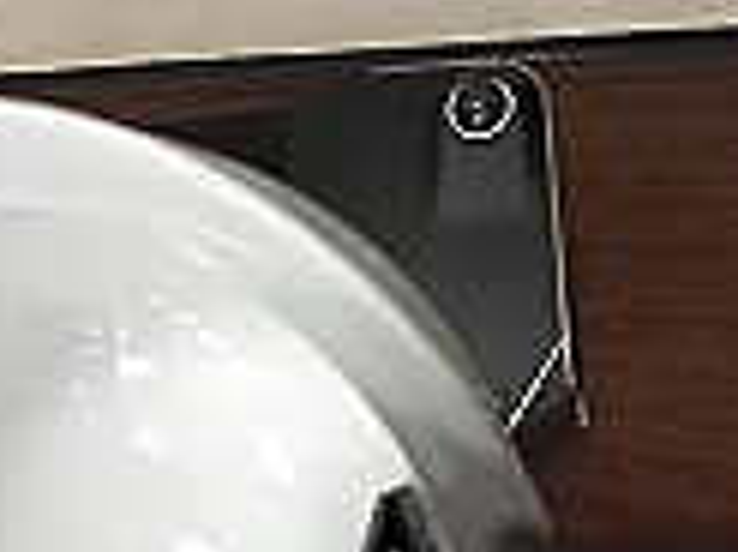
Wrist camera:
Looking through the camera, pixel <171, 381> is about 159 mm away.
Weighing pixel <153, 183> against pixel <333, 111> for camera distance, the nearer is pixel <153, 183>.
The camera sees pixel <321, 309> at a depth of 110 mm.
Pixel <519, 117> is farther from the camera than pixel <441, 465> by 340 mm.
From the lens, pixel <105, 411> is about 160 mm away.
